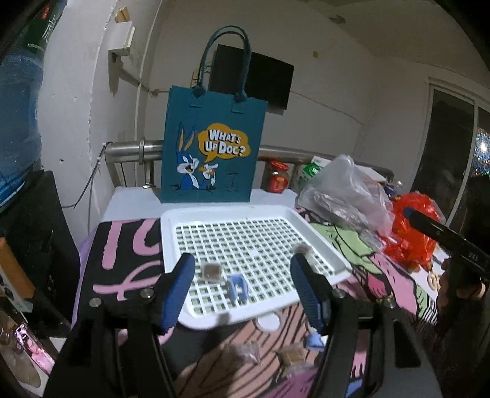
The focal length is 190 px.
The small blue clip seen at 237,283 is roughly 27 millimeters across.
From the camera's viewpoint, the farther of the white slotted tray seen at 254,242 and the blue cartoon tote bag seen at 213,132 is the blue cartoon tote bag.
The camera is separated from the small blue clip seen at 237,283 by 257 millimeters.
